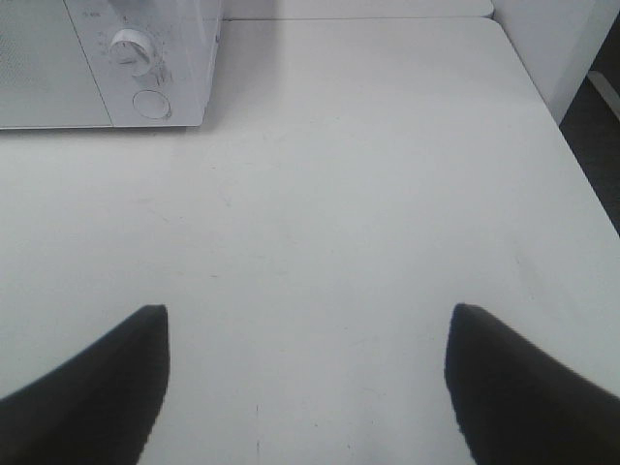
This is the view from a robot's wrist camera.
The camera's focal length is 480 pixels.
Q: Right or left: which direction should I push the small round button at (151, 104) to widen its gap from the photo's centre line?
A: left
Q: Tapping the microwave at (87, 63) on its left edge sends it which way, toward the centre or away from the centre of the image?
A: toward the centre
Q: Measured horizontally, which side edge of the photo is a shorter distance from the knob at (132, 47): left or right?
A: left
